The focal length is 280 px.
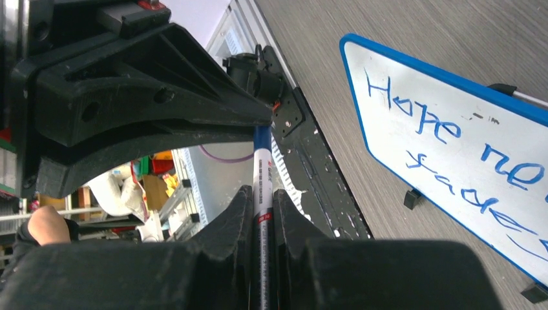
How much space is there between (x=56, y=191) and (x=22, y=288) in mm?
92

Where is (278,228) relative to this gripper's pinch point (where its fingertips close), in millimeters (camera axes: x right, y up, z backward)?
(6, -8, 47)

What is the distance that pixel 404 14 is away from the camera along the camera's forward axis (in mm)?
383

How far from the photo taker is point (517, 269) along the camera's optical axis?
0.968ft

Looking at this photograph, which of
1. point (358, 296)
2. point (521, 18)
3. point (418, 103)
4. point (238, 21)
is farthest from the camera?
point (238, 21)

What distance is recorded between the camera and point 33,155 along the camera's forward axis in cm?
9.7

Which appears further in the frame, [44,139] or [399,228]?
[399,228]

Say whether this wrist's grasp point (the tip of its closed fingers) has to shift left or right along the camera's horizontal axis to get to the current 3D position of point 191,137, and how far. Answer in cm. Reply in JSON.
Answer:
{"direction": "left", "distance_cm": 3.9}

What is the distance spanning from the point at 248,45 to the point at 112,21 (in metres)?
0.581

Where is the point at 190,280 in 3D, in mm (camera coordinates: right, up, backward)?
(-11, -17, -38)

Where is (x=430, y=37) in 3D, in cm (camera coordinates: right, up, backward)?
(20.7, 15.6, -35.8)

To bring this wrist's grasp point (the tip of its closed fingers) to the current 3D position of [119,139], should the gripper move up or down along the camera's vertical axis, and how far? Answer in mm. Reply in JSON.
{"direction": "up", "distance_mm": 26}

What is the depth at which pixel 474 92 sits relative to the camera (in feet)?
0.547

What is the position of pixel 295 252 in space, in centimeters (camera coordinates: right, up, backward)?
(0.6, -2.2, -6.5)

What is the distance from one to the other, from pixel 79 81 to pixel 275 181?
0.503 metres

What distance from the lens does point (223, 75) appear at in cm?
17.3

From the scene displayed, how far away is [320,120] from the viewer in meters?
0.496

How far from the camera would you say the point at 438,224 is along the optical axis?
35.2cm

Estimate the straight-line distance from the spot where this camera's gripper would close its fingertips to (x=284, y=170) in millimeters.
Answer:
414

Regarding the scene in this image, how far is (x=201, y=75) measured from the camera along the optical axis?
0.503ft

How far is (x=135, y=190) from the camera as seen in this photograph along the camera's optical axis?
274.9 cm

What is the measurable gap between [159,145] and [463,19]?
1.242 ft

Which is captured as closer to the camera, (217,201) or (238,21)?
(238,21)

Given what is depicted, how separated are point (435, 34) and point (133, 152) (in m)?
0.386

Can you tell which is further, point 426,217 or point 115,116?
point 426,217

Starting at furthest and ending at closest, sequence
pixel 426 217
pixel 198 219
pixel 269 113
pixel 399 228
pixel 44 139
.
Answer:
pixel 198 219 > pixel 399 228 > pixel 426 217 > pixel 269 113 > pixel 44 139

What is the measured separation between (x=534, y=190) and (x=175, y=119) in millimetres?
231
